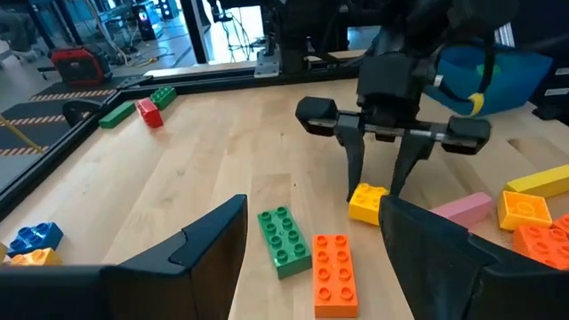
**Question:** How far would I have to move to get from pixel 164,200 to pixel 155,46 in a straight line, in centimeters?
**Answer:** 463.0 centimeters.

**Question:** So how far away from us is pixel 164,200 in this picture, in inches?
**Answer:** 13.5 inches.

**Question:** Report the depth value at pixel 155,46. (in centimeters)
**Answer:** 422.7 centimeters.

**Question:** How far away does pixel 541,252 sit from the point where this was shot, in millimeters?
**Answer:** 219 millimeters.

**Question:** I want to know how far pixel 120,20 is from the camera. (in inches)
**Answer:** 155.7 inches.

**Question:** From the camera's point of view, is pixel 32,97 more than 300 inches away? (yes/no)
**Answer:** No.

